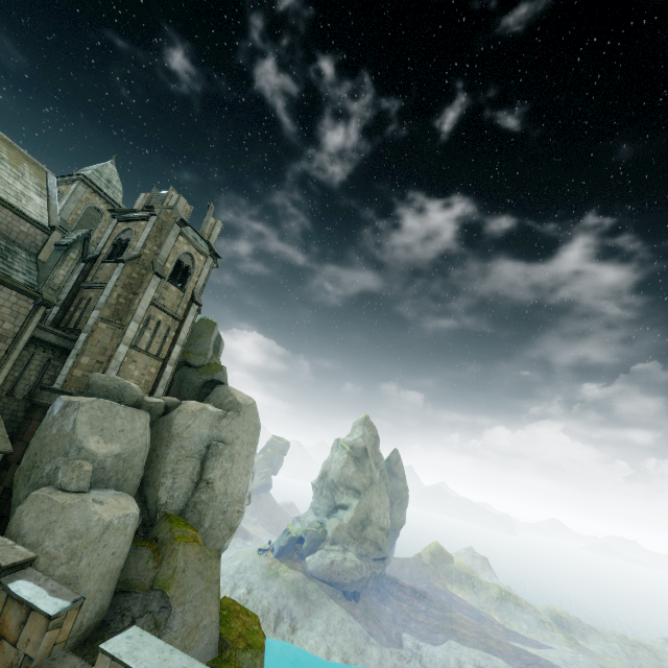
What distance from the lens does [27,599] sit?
6824 mm

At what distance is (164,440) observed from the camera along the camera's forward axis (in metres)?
20.7

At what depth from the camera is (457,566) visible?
240ft

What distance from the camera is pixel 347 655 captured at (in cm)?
4188

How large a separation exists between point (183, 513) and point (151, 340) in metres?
11.9

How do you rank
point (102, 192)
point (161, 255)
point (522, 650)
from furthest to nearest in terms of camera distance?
point (522, 650) → point (102, 192) → point (161, 255)

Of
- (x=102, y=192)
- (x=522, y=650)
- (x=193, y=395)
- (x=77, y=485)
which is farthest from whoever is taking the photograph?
(x=522, y=650)

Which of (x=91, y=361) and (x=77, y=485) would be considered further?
(x=91, y=361)

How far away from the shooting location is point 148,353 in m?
24.1

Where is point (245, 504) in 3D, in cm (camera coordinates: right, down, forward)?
(-665, 1287, 2519)

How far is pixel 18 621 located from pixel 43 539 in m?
9.50

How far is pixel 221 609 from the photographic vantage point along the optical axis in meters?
19.7

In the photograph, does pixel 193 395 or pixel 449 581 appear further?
pixel 449 581

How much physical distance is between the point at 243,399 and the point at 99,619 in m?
14.3

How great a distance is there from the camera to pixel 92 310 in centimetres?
2192

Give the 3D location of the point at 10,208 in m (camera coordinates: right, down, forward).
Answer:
(-19.42, -7.56, 20.08)

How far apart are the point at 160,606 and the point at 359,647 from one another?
4049cm

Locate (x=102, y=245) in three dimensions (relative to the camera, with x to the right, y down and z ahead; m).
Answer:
(-17.74, -6.77, 25.62)

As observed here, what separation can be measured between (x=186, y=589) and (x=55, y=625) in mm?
12571

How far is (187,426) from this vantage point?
69.6ft

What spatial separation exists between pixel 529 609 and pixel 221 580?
58.5 meters

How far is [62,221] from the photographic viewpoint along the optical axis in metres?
31.3

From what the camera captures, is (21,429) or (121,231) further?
(121,231)
